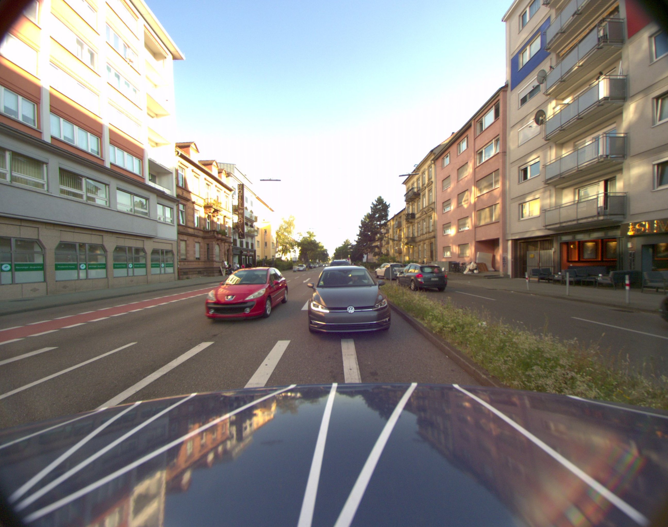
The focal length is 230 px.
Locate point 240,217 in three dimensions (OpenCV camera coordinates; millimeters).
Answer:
(-14622, -7511, 36338)

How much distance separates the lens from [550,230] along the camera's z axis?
14761 millimetres

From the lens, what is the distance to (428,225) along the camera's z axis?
113ft

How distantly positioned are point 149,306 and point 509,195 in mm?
25010

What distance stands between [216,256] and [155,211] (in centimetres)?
1032

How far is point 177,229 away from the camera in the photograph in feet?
77.2

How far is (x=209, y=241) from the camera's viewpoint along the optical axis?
93.2 feet

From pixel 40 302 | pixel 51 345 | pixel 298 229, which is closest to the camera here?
pixel 51 345

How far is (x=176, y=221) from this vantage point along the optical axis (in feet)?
77.0

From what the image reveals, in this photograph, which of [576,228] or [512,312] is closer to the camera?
[512,312]

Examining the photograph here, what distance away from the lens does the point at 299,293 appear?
1321 centimetres

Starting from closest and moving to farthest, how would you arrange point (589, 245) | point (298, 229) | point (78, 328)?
1. point (78, 328)
2. point (589, 245)
3. point (298, 229)

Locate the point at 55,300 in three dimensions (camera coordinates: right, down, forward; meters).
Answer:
(-13.98, 1.74, 11.71)

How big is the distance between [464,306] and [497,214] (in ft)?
51.6

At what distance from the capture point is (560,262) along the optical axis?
14.9 metres

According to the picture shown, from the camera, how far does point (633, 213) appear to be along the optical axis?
1102 centimetres

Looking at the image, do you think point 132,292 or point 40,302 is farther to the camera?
point 132,292

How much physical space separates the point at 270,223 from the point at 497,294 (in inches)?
1833

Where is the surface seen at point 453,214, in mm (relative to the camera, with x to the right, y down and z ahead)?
(14028, -6122, 27813)

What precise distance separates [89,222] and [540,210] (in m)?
29.5

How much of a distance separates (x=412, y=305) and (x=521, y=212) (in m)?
16.6

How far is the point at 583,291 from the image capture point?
38.2 ft
